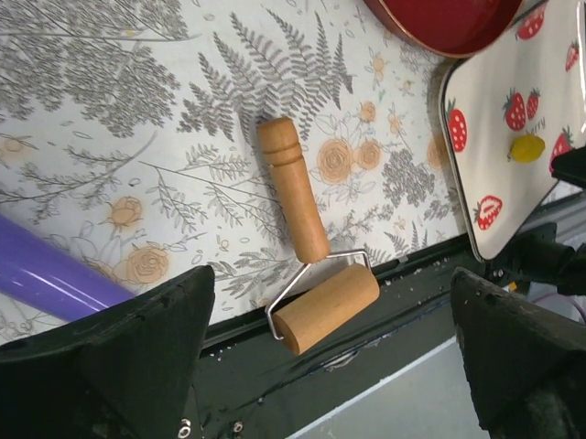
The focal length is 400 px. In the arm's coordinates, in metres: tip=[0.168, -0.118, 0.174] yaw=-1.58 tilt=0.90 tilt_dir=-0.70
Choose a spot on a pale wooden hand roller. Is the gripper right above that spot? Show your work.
Pale wooden hand roller: pixel (304, 322)
Going straight down, the gripper lands at: (184, 208)
Gap right in the image ≈ 0.078 m
Gap up in the image ≈ -0.098 m
Image right, in the arm's axes = (cos(yaw), sin(yaw)) = (cos(-1.58), sin(-1.58)) = (-0.009, -1.000)
Image up, in the arm's axes = (-sin(yaw), cos(yaw)) = (1.000, -0.009)
Move = gap right · image right + gap up · image up = 0.078 · (-0.009, -1.000) + (-0.098) · (1.000, -0.009) = (-0.099, -0.077) m
Goal = tip + move = (0.168, -0.118) + (-0.099, -0.077) = (0.069, -0.195) m
Length of the move = √((-0.099)² + (-0.077)²) = 0.125 m
Lined up (within 0.02 m)? 0.125 ≥ 0.02, so no
